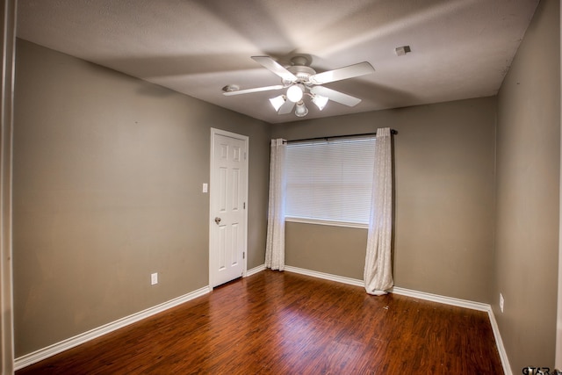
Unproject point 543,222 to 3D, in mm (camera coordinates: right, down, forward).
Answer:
(1350, 181, 1489)

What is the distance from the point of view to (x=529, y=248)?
169 centimetres

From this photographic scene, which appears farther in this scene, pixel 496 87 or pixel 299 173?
pixel 299 173

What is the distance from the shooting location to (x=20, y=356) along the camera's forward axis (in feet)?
6.89

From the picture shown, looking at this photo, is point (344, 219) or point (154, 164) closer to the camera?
point (154, 164)

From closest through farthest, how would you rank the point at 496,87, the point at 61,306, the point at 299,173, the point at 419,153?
1. the point at 61,306
2. the point at 496,87
3. the point at 419,153
4. the point at 299,173

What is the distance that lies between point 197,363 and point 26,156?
78.1 inches

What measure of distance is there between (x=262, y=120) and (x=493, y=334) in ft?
12.4

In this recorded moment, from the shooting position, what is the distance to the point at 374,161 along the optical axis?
12.3 feet

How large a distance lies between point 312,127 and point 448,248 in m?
2.39

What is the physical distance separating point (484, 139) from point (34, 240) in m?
4.31

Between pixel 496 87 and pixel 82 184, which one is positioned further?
pixel 496 87

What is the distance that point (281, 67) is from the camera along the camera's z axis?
1935mm

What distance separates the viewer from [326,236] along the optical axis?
422 cm

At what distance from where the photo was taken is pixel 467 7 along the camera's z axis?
64.1 inches

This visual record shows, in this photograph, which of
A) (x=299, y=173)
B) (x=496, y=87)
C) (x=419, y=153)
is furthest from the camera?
(x=299, y=173)

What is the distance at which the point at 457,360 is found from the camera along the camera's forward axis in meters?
2.29

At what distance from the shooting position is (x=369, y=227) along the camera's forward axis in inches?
147

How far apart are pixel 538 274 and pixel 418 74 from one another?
1.81 meters

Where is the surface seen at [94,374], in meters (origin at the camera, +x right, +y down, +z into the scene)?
(-1.33, 1.33, 2.06)

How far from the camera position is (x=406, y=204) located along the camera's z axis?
11.9 ft

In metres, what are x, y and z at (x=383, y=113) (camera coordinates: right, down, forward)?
(1.34, -0.96, 3.77)

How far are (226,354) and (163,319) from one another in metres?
0.94
